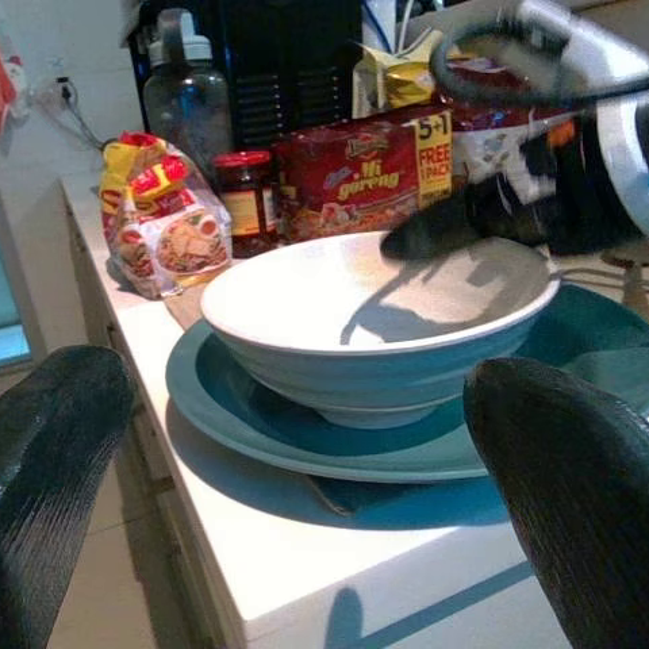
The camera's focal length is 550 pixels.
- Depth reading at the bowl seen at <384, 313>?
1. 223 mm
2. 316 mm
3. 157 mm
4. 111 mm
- 2
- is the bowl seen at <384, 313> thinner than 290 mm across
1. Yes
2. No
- 1
